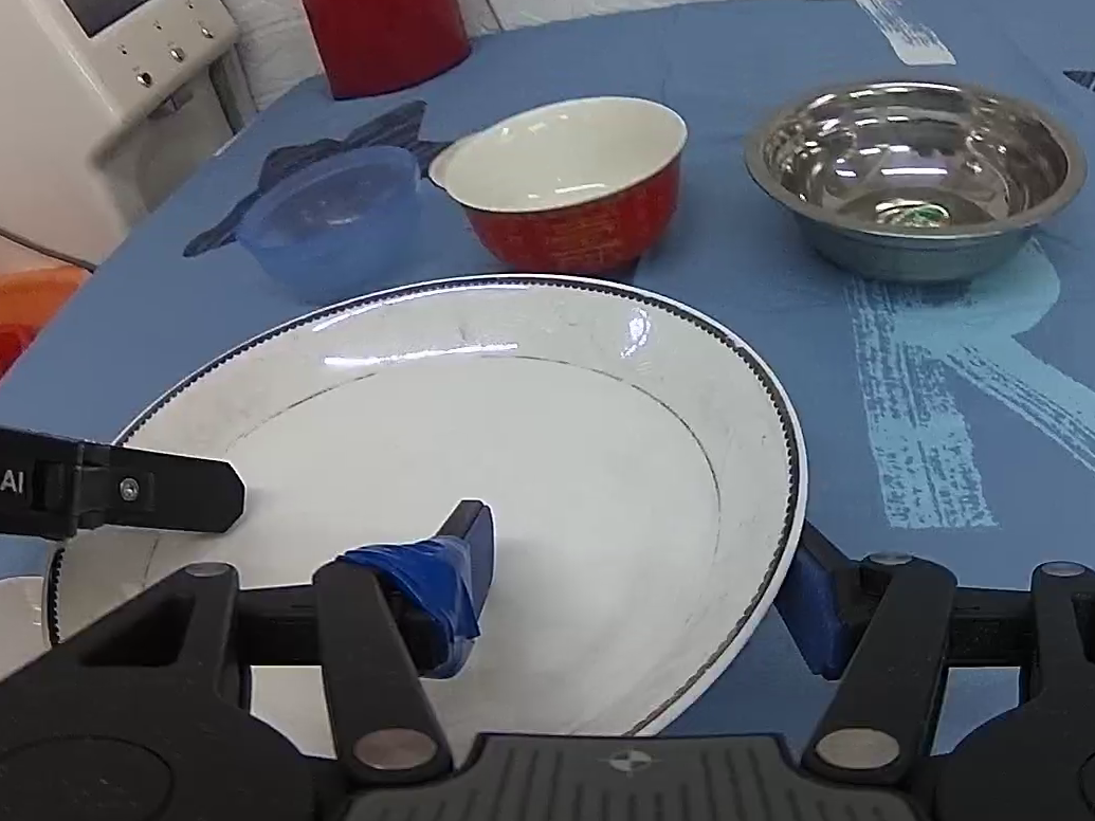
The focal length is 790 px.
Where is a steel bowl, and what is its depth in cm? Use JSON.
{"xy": [900, 179], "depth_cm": 35.0}
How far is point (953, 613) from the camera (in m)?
0.08
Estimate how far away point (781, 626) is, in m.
0.20
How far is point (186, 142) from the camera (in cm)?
73.3
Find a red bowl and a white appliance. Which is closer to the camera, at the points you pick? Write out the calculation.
Red bowl: pixel (613, 150), depth ~ 38.3 cm
White appliance: pixel (37, 88), depth ~ 53.8 cm
Compare the depths: 38.3 < 53.8
Closer to the camera: red bowl
